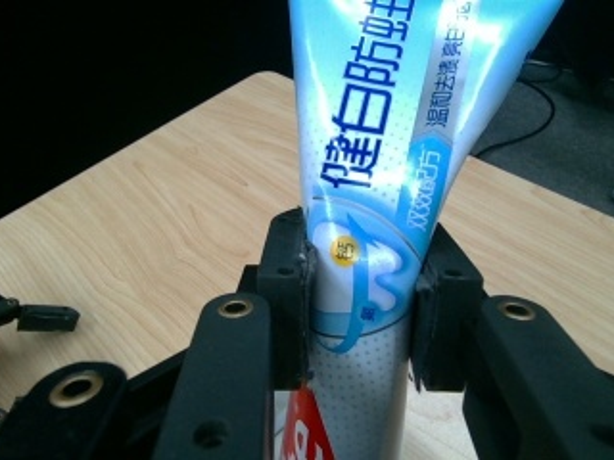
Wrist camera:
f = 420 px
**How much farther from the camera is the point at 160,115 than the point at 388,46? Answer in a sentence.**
The depth of the point at 160,115 minus the depth of the point at 388,46 comes out to 77.6 cm.

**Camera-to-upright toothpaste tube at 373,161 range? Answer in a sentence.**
From where the picture was taken, the upright toothpaste tube at 373,161 is about 8.1 cm away.

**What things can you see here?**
I can see a toothpaste tube, black gripper jaws, a light wood-look tabletop, a small black object at the left and a dark cable in the background.

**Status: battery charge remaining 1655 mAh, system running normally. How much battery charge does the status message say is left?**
1655 mAh

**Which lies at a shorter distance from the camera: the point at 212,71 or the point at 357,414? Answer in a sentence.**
Between the point at 212,71 and the point at 357,414, the one more in the foreground is the point at 357,414.

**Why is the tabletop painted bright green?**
The tabletop isn't green; it has a light wood-look surface.

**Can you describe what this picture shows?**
A black two-jawed gripper holds a blue and white toothpaste tube with Chinese writing in front of a light wood-look tabletop.

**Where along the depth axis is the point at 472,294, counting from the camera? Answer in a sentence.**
The depth of the point at 472,294 is 7.7 cm.

